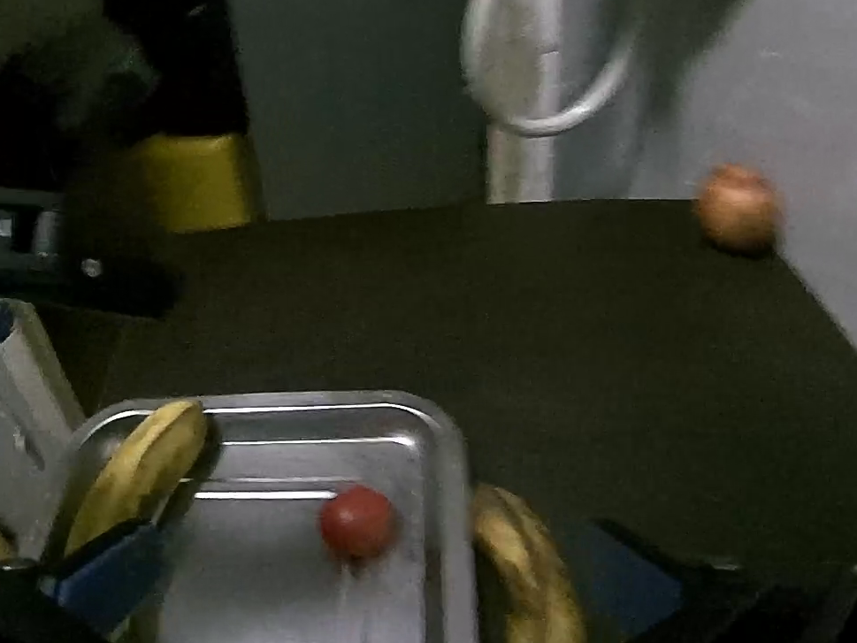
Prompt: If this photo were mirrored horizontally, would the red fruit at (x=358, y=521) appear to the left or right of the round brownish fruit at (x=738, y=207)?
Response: right

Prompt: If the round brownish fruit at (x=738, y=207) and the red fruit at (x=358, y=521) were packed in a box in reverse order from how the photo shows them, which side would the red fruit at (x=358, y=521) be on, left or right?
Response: right

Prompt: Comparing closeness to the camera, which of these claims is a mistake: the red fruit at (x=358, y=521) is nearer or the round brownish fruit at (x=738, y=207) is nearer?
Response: the round brownish fruit is nearer

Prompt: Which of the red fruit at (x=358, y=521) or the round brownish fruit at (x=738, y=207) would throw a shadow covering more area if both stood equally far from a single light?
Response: the round brownish fruit

